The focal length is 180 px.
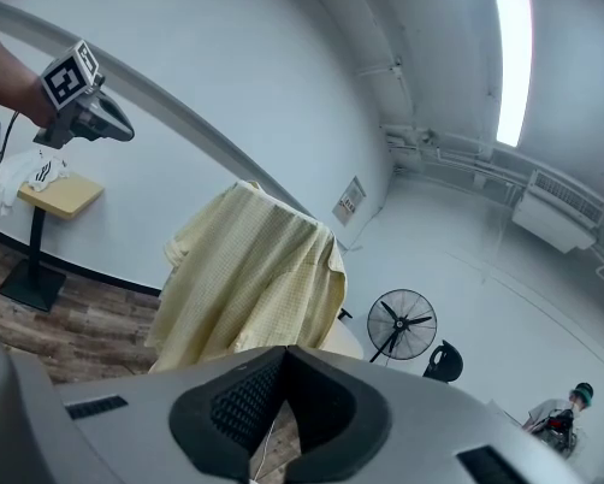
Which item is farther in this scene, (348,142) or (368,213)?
(368,213)

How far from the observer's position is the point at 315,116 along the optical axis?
1.509 metres

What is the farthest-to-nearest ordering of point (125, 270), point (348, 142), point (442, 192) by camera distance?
point (442, 192)
point (348, 142)
point (125, 270)

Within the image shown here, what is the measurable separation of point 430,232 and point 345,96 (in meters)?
2.012

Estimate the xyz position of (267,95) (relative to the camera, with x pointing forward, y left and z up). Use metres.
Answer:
(1.180, 0.246, 1.120)

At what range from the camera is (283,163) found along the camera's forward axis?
1.515 metres

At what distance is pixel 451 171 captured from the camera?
2.128 metres

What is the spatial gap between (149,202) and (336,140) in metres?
1.796

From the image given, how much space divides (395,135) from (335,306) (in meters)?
2.653

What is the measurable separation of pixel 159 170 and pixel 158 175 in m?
0.036

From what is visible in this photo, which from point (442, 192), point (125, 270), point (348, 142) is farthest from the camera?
point (442, 192)

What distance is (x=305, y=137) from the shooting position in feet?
5.065

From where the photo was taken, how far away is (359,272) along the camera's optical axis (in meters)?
2.651

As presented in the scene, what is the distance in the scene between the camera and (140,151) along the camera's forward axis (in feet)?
2.966

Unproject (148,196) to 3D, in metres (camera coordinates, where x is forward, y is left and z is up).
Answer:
(1.055, 1.098, 0.348)

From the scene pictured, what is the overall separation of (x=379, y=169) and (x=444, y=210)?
110.9 cm

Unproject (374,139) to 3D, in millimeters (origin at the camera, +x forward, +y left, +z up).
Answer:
(2153, -951, 1348)

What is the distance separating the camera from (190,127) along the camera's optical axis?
41.53 inches

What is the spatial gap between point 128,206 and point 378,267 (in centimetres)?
287.5

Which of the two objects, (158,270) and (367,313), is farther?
(367,313)

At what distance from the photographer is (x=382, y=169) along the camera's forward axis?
2.535 metres

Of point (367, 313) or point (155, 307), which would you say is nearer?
point (155, 307)

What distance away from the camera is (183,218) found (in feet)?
4.236
